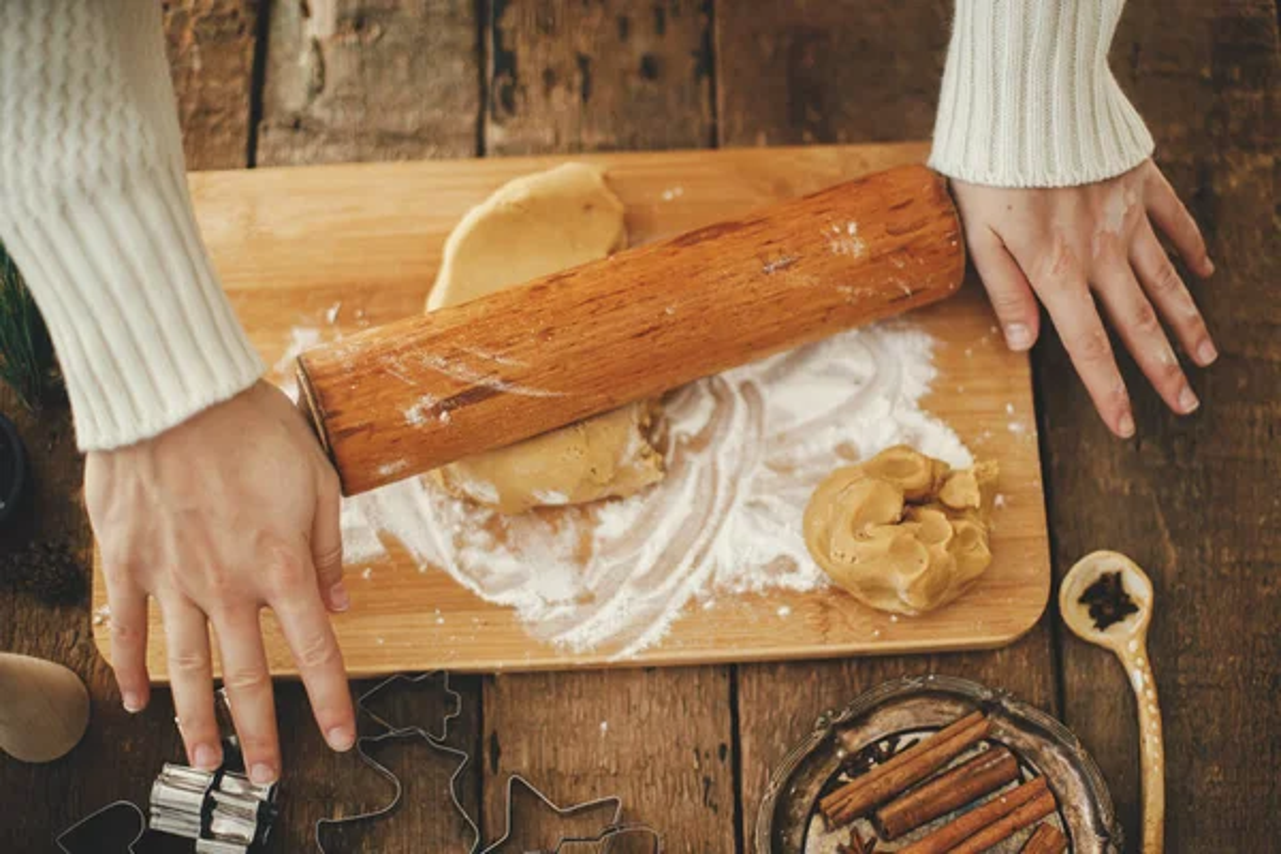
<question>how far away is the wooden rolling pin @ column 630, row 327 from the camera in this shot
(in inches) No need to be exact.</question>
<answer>27 inches.</answer>
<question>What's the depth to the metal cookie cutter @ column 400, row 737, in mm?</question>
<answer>727 millimetres.</answer>
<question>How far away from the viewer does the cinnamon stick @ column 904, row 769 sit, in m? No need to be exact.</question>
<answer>0.70 metres.</answer>
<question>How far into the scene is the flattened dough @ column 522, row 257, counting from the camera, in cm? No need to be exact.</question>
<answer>73 centimetres.</answer>
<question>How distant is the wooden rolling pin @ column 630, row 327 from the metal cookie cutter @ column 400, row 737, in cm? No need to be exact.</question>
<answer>19 centimetres.</answer>
